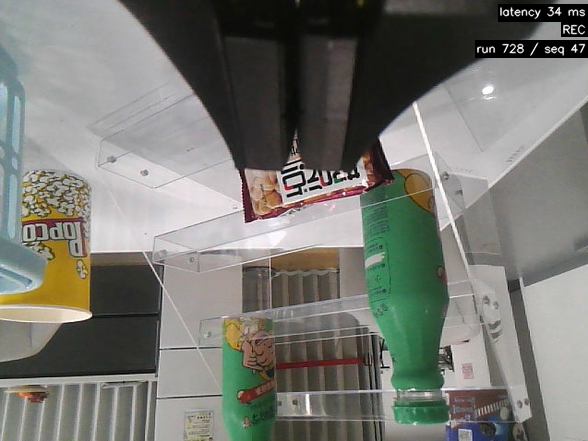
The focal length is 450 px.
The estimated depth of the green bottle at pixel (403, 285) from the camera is 36 centimetres.
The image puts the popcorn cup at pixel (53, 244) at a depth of 54 centimetres.
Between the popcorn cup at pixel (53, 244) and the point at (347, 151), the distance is 53 centimetres.
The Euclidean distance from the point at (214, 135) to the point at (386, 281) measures 27 centimetres.
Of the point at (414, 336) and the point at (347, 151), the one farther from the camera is the point at (414, 336).
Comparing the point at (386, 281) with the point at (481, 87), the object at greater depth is the point at (481, 87).
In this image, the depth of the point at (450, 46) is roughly 7 centimetres.
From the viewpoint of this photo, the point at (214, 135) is 52 centimetres away.
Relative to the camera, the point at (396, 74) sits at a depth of 7 centimetres.
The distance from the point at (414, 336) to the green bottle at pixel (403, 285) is 4 centimetres.
